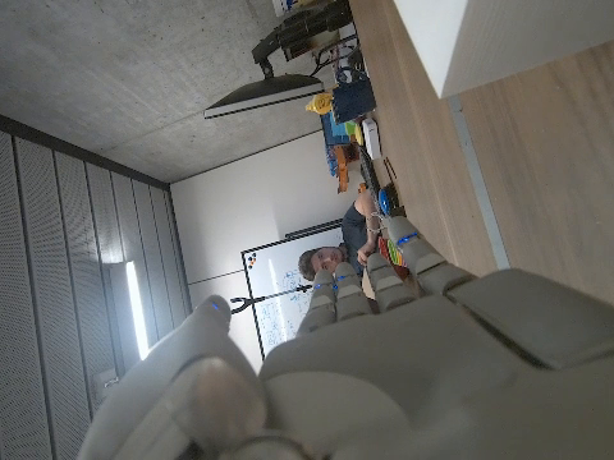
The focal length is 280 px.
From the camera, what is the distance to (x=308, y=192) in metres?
2.35

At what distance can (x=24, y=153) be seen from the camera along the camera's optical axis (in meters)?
1.32

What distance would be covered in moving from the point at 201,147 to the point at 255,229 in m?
0.73

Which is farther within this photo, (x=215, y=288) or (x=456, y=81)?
(x=215, y=288)

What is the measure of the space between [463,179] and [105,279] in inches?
76.57

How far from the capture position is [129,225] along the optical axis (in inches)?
75.37

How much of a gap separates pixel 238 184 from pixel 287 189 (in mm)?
437

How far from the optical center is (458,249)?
1.091 feet

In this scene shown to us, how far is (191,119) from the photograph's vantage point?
171.3 cm

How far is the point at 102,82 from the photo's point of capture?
1247 mm

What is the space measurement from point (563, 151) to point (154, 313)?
2.23m

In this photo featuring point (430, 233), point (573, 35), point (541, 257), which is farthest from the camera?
point (430, 233)

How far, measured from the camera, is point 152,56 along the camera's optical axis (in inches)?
47.91

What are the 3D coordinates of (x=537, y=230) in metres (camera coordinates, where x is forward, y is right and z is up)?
(0.196, 0.144, -0.001)

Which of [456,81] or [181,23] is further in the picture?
[181,23]

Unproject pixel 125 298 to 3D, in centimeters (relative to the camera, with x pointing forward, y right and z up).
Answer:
(160.0, -110.4, -38.3)

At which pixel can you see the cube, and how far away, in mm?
(519, 36), 110 mm

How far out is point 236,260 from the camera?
2.37 m
